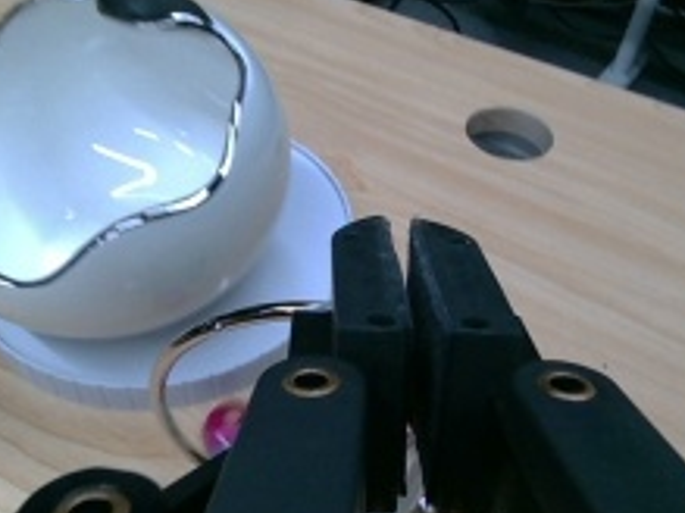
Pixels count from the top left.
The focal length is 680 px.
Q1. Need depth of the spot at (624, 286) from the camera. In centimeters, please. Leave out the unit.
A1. 31.1

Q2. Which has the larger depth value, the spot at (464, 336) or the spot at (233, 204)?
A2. spot at (233, 204)

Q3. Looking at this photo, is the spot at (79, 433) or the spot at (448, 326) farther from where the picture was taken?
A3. spot at (79, 433)

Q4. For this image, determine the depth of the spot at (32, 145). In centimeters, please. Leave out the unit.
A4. 27.1

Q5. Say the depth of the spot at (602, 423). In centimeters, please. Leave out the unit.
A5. 6.5

